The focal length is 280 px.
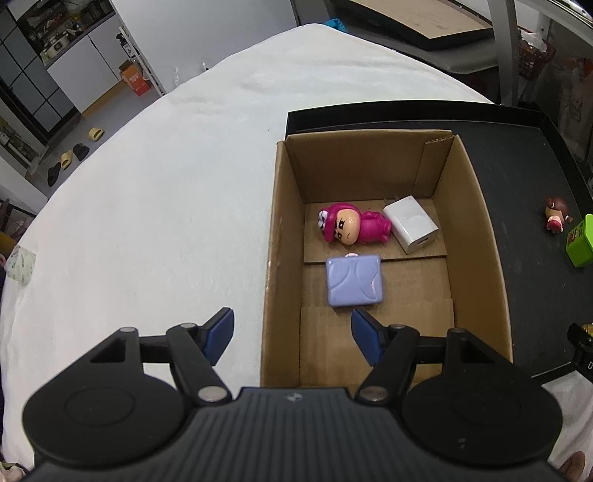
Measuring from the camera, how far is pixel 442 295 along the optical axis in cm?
21.9

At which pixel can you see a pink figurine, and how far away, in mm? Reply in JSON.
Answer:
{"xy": [352, 227], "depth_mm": 231}

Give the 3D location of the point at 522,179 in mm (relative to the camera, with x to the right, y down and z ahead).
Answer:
(288, -86, 250)

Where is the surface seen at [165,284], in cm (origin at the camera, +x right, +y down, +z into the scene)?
(-14.9, 4.3, 29.8)

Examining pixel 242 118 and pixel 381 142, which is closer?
pixel 381 142

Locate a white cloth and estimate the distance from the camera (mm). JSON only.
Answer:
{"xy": [156, 208], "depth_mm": 359}

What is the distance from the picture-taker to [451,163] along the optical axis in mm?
198

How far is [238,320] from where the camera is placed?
0.260 meters

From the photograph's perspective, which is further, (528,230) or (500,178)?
(500,178)

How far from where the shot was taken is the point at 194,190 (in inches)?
13.94

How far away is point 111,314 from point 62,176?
190.5 centimetres

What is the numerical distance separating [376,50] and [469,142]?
0.939ft

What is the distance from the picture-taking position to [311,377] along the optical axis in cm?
21.6

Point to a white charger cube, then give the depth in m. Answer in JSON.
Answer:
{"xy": [411, 224], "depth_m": 0.230}

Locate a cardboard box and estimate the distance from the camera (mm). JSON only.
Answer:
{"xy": [478, 237], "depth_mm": 163}

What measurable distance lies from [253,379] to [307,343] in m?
0.063

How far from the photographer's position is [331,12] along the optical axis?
56.2 cm

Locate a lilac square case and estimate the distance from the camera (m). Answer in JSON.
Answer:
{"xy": [354, 286], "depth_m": 0.202}

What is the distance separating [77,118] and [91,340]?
2.777 meters

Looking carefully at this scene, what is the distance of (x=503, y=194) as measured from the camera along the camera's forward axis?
0.251 meters

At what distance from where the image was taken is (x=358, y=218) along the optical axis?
232 mm
